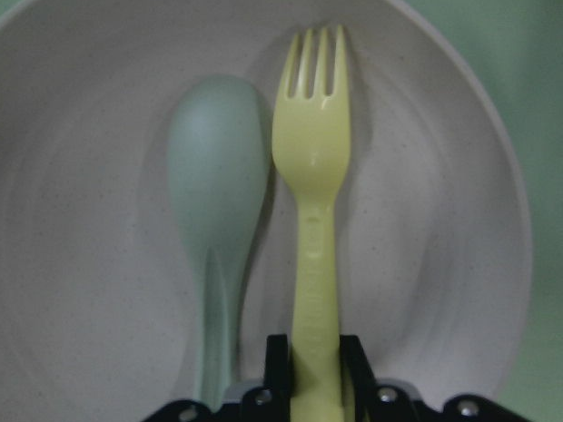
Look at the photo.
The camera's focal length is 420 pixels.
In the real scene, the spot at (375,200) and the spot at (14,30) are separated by 12.7 cm, point to point.
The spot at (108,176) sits 15.2 cm from the camera.
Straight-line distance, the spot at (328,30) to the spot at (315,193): 5.4 cm.
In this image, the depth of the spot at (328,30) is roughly 13.9 cm.
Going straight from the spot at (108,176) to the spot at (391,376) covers 12.8 cm.
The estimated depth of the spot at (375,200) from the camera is 15.2 cm.
